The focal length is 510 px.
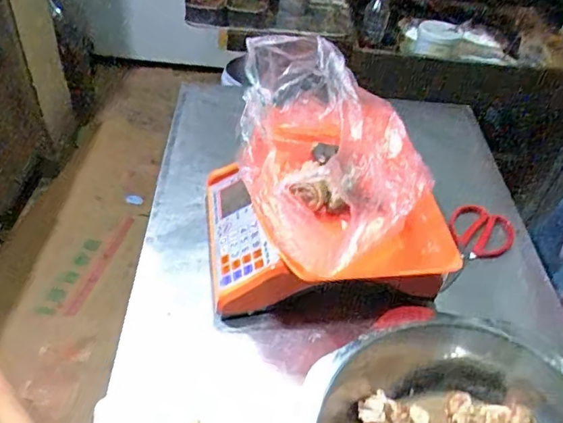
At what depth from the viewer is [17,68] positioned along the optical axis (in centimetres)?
164.7

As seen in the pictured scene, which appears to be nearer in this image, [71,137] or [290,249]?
[290,249]

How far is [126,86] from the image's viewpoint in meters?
2.426

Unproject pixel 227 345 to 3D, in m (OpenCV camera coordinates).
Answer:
(-0.068, 0.168, 0.645)

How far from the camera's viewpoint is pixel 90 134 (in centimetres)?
213.1

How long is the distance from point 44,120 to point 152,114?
60.5 cm

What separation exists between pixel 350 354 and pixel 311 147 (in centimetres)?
29.0

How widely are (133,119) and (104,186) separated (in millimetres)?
546

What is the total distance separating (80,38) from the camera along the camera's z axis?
218.0 cm

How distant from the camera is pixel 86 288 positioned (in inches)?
69.15

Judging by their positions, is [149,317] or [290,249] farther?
[149,317]

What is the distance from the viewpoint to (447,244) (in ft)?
2.062

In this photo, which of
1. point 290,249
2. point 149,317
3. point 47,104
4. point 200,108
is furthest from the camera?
point 47,104

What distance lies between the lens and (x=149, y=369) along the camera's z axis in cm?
59.9

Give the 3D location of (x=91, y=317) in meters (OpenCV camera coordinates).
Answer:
(-0.623, 0.347, 1.687)

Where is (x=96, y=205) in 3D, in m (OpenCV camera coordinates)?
(-0.702, -0.022, 1.955)

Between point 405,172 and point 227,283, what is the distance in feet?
0.857

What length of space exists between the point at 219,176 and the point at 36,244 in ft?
4.124

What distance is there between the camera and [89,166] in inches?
81.02

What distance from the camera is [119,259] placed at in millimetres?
1836

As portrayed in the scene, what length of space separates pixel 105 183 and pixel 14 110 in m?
0.423

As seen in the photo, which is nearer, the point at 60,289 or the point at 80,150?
the point at 60,289

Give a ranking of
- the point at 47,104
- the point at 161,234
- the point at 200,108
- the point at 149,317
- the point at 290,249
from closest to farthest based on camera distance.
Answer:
the point at 290,249 < the point at 149,317 < the point at 161,234 < the point at 200,108 < the point at 47,104
